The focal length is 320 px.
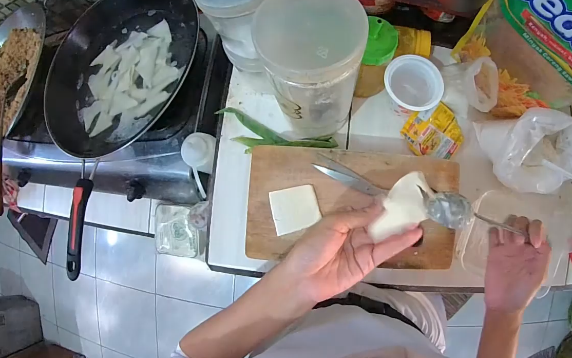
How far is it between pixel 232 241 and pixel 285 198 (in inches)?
4.75

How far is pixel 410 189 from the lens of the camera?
0.781 feet

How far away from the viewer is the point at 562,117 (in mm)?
278

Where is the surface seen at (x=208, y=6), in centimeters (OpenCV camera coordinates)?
(-7.2, -15.3, 24.4)

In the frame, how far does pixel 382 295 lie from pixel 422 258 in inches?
3.14

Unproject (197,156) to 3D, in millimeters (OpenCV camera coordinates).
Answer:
(-130, -34, 453)

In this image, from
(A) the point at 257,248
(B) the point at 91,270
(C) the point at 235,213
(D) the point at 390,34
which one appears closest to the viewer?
(D) the point at 390,34

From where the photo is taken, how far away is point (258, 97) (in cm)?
44.8

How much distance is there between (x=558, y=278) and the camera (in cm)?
35.4

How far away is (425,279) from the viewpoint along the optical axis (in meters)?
0.395

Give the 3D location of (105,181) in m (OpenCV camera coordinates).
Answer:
(-0.391, -0.001, 0.602)

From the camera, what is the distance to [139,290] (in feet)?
4.480

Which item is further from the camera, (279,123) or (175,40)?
(175,40)

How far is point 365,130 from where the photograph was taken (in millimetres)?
420

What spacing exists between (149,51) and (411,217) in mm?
528

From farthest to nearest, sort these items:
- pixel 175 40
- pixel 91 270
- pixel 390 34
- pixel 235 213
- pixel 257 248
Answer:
pixel 91 270
pixel 175 40
pixel 235 213
pixel 257 248
pixel 390 34

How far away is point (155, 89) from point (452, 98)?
1.579 feet

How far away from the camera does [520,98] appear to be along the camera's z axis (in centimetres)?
31.4

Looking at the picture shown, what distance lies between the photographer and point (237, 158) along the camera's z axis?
1.428 feet

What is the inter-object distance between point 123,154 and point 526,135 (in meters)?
0.655

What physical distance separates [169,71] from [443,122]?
45.3 centimetres

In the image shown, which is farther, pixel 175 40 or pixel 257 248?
pixel 175 40
